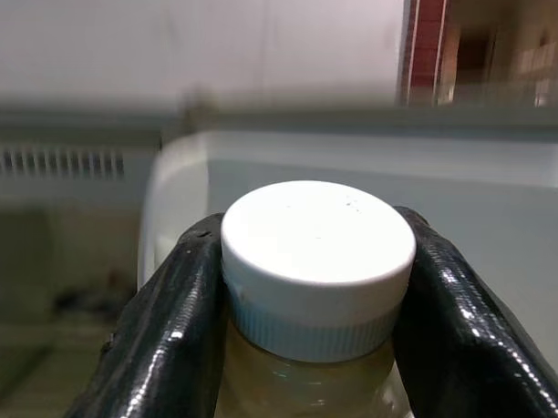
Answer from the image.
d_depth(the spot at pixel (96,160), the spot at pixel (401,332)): 43.2 centimetres
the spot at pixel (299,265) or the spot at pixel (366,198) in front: The spot at pixel (299,265)
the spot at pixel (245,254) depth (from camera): 6.4 centimetres
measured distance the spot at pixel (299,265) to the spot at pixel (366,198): 3.1 centimetres
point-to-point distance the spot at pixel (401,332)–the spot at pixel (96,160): 52.1 centimetres
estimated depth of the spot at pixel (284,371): 6.9 centimetres
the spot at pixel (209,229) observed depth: 8.0 centimetres
